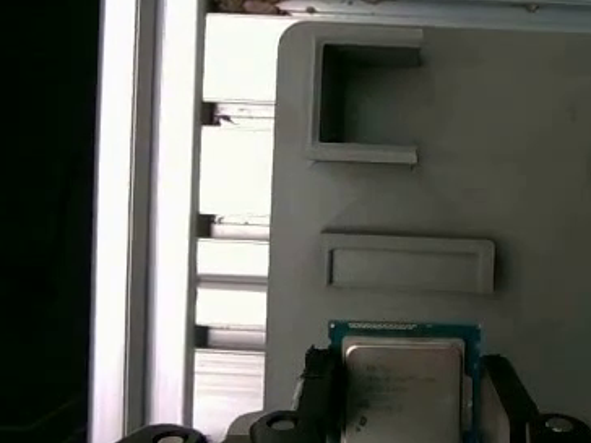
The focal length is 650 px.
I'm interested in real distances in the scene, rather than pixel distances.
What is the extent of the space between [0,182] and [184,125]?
1.016 metres

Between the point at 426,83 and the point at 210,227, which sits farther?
the point at 210,227

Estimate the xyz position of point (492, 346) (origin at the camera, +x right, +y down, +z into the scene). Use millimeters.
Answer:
(68, 43, 218)

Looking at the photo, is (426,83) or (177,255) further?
(177,255)

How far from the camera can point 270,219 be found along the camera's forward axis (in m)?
0.225

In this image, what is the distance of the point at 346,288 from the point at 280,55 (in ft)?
0.270

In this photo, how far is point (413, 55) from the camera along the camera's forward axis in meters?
0.193

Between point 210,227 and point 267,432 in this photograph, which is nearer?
point 267,432

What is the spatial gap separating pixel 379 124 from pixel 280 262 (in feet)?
0.191

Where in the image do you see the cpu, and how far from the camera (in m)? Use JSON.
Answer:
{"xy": [406, 404], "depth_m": 0.157}

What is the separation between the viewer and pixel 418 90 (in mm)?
214

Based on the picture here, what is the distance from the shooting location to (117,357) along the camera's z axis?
0.798 feet

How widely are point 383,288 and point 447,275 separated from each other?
2.2 centimetres

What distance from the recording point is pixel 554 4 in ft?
0.697

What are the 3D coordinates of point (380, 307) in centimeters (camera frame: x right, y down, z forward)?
(2.9, 2.9, 22.2)

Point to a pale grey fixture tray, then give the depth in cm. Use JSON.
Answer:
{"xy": [562, 262], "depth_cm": 21.2}

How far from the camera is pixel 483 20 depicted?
0.218 meters

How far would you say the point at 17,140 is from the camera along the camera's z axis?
113.3 cm

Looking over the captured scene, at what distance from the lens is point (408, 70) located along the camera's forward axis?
0.214 m
